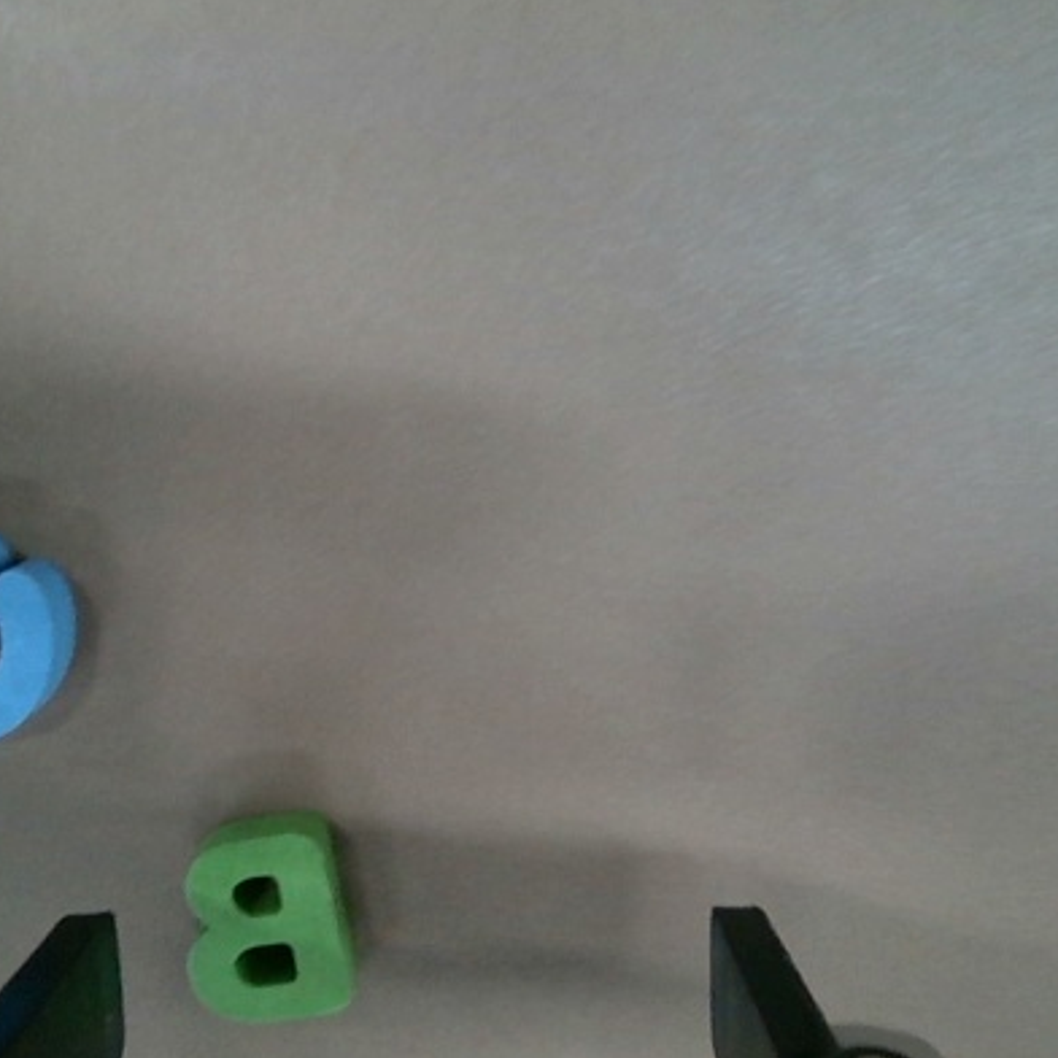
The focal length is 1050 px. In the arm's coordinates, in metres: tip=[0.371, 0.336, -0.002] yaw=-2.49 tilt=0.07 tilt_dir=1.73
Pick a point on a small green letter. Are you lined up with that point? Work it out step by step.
Small green letter: at (271, 956)
Spot straight below the gripper: (418, 915)
Gap right in the picture ~ -0.023 m
Gap up in the picture ~ -0.006 m
Picture right, in the arm's axes = (cos(yaw), sin(yaw)) = (cos(-2.49), sin(-2.49)) = (-0.795, -0.606)
Picture up, in the arm's axes = (-sin(yaw), cos(yaw)) = (0.606, -0.795)
Move = gap right * picture right + gap up * picture up = -0.023 * (-0.795, -0.606) + (-0.006) * (0.606, -0.795) = (0.015, 0.019) m
Goal = tip + move = (0.371, 0.336) + (0.015, 0.019) = (0.386, 0.355) m
Distance to move = sqrt(0.015**2 + 0.019**2) = 0.024 m
Lined up (within 0.02 m)? 0.024 >= 0.02, so no
